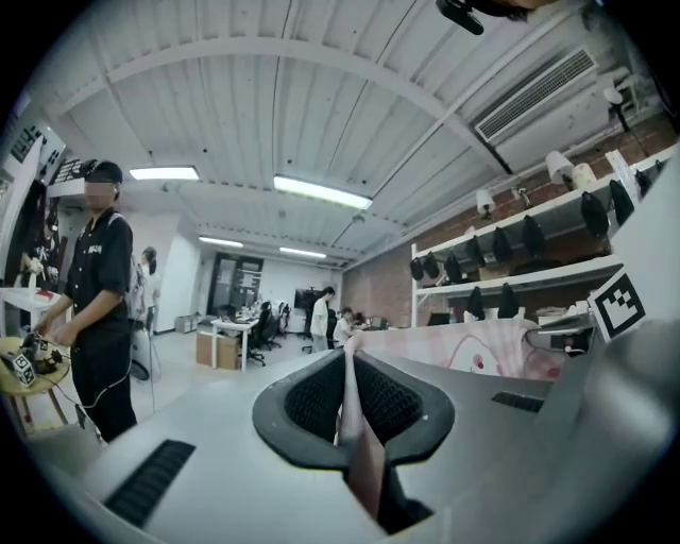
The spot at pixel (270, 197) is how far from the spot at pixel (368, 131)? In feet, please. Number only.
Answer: 5.9
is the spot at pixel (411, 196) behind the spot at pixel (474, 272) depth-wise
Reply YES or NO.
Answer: YES.
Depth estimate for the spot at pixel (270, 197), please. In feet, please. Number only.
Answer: 7.8
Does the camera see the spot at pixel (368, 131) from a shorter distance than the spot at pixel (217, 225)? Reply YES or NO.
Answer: YES.
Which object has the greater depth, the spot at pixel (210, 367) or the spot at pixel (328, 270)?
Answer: spot at pixel (328, 270)
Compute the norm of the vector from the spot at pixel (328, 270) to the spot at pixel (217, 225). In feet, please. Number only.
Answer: 11.4
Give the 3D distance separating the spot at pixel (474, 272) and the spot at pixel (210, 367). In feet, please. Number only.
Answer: 12.0
